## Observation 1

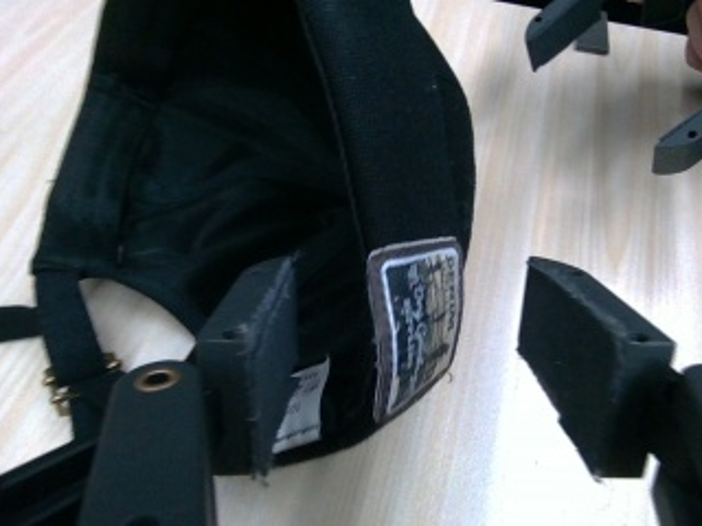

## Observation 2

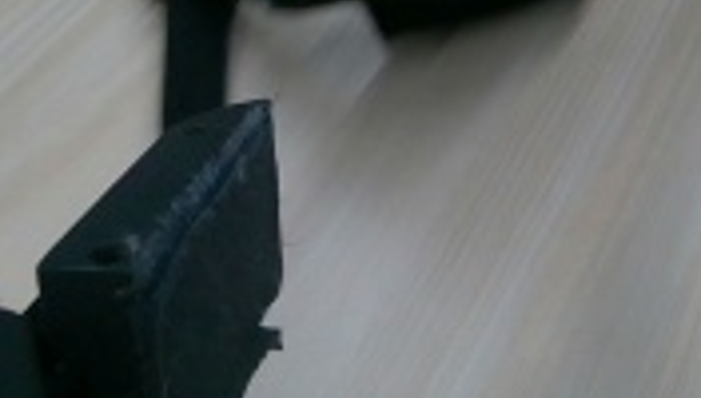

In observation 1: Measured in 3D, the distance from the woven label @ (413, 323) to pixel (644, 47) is 0.317 metres.
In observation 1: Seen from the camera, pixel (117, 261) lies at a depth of 0.209 metres.
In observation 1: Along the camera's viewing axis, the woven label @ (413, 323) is 0.090 metres out.
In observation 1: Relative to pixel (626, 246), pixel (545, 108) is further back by 0.050 metres.
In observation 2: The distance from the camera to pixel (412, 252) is 0.206 metres.
